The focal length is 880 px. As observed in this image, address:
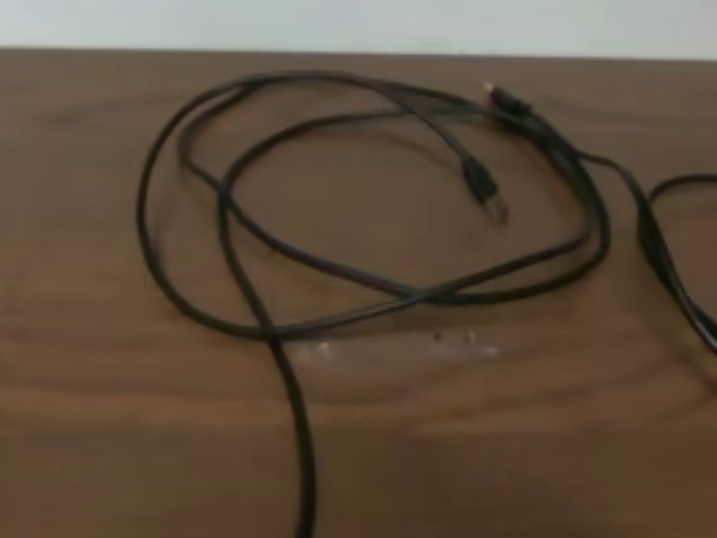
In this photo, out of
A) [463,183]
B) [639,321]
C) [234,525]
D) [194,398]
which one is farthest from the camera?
[463,183]

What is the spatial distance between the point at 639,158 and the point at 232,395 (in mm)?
282

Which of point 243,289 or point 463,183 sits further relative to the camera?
point 463,183

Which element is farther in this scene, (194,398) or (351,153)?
(351,153)

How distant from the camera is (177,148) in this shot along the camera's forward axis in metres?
0.493

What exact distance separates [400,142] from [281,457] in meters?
0.240

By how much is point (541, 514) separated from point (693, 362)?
107 millimetres

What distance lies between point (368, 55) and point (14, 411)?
364 mm

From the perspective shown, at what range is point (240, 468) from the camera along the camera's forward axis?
1.032 feet

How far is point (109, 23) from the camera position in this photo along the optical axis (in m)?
0.586

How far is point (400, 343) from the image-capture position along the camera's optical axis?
1.207 ft

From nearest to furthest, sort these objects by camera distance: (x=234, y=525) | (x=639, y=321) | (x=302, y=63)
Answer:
1. (x=234, y=525)
2. (x=639, y=321)
3. (x=302, y=63)

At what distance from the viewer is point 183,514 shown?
29.9 centimetres

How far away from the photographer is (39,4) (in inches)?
22.70

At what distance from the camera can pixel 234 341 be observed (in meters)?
0.367

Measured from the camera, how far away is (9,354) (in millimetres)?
357

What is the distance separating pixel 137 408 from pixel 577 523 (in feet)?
0.531

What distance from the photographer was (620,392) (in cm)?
34.7

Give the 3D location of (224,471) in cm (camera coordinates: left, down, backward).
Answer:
(4.6, 6.9, -31.3)

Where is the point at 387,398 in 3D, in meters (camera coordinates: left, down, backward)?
(-0.011, 0.049, -0.343)

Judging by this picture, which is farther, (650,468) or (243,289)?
(243,289)

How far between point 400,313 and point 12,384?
0.518 ft

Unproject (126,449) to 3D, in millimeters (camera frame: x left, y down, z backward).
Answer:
(82, 63, -320)
